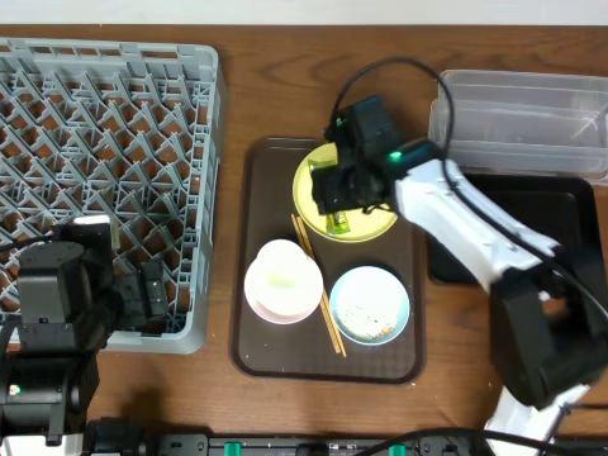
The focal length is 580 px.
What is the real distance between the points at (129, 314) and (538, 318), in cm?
41.7
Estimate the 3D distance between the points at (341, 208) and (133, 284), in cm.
31.1
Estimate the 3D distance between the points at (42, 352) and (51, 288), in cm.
6.8
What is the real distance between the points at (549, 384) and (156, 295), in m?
0.407
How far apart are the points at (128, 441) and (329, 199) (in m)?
0.399
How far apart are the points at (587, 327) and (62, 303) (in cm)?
45.1
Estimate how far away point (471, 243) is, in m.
0.526
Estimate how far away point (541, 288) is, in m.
0.495
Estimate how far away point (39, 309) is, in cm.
50.6
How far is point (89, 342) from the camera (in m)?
0.554
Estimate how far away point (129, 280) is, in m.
0.629
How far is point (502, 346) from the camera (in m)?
0.498
